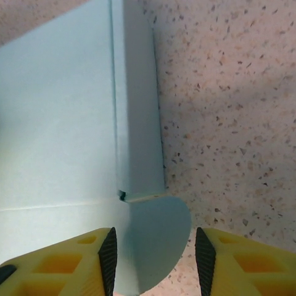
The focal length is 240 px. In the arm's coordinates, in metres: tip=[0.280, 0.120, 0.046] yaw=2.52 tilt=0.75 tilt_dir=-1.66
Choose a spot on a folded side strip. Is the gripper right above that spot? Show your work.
Folded side strip: pixel (136, 122)
Going straight down, the gripper lands at: (185, 227)
Error right in the picture ≈ -0.014 m
Error up in the picture ≈ 0.051 m
Picture right, in the arm's axes = (cos(yaw), sin(yaw)) = (cos(2.52), sin(2.52)) = (-0.813, 0.582)
Picture up, in the arm's axes = (-sin(yaw), cos(yaw)) = (-0.582, -0.813)
Move = error right * picture right + error up * picture up = -0.014 * (-0.813, 0.582) + 0.051 * (-0.582, -0.813) = (-0.018, -0.050) m
New position = tip + move = (0.280, 0.120) + (-0.018, -0.050) = (0.262, 0.070) m
Distance to move = sqrt((-0.018)^2 + (-0.050)^2) = 0.053 m
Lined up (within 0.02 m)? 0.053 >= 0.02, so no
